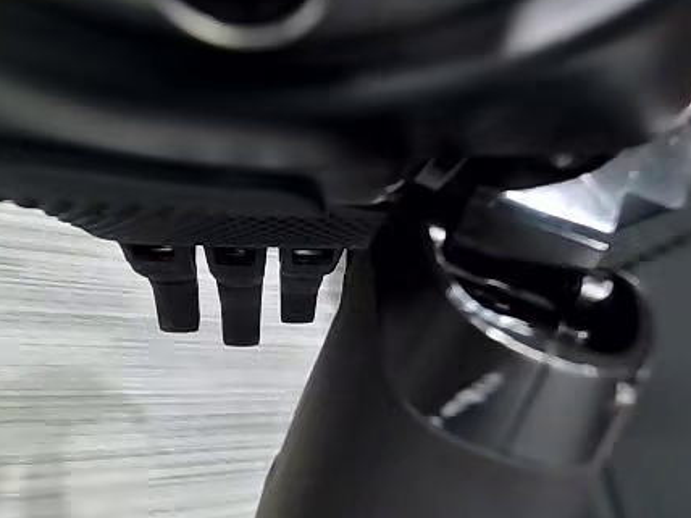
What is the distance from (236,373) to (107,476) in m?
0.207

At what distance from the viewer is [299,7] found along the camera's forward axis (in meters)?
0.045

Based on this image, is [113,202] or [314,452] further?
[314,452]

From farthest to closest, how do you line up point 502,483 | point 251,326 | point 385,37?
1. point 251,326
2. point 502,483
3. point 385,37

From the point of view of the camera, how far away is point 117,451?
55.3 centimetres

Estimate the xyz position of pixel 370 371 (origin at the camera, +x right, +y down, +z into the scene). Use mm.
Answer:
(4, 18, 75)

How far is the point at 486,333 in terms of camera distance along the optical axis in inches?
2.57

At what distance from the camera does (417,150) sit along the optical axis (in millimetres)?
58

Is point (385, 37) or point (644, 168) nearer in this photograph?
point (385, 37)

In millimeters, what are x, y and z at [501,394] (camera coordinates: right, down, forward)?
(21, 18, 66)

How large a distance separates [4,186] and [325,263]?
0.072 metres

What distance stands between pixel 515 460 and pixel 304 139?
5.0 centimetres

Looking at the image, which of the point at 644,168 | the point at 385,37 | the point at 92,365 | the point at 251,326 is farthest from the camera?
the point at 92,365

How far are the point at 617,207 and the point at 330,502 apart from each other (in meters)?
0.065

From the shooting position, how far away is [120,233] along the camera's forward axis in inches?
3.23

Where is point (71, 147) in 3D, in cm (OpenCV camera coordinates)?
(-3.0, -1.2, 5.2)

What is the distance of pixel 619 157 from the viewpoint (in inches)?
2.65

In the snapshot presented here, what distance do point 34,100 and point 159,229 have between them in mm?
34

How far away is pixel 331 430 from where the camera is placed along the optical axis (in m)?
0.083

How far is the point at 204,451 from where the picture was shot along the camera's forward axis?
60.5 centimetres

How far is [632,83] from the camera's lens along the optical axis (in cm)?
5.0

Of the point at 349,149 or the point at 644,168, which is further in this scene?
the point at 644,168

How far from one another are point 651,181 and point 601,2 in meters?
0.076
